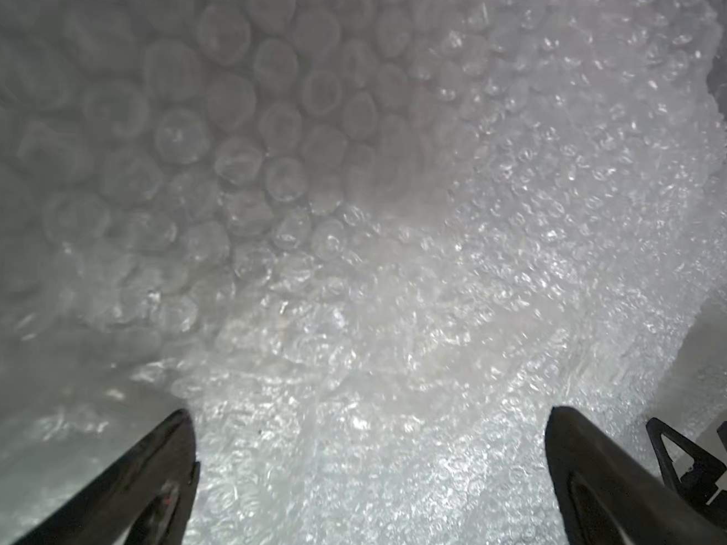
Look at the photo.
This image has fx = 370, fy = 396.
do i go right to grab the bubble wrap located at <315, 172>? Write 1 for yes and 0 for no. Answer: 0
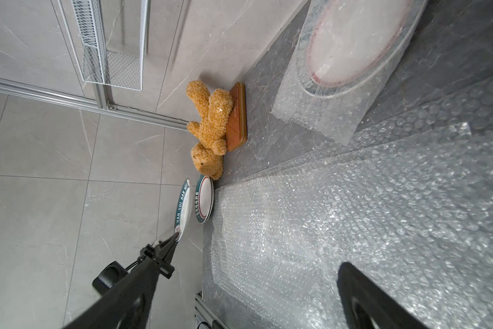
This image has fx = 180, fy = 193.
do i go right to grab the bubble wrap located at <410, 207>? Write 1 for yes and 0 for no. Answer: 1
